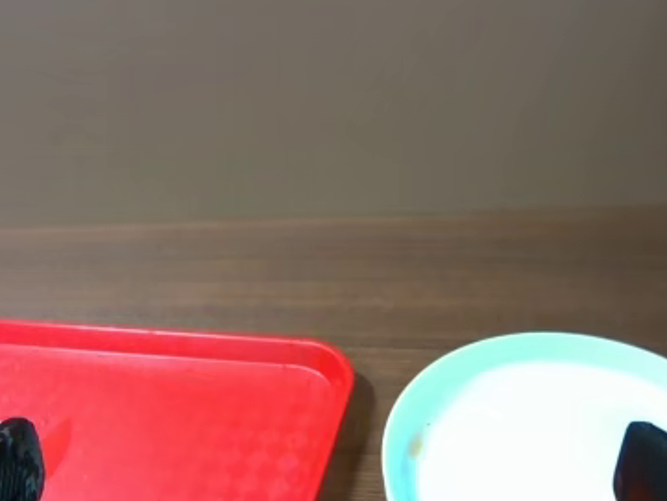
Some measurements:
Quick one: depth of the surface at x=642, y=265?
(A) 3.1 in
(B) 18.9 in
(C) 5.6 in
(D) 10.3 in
(B) 18.9 in
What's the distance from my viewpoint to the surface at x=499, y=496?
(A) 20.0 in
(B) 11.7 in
(B) 11.7 in
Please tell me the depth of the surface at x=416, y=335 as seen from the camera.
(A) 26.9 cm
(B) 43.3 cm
(B) 43.3 cm
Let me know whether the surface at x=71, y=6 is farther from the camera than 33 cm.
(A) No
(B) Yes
(B) Yes
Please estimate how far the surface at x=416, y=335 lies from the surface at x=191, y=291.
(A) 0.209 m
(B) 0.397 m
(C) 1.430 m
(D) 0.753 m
(A) 0.209 m
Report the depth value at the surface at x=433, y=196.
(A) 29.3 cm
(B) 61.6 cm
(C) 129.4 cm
(B) 61.6 cm
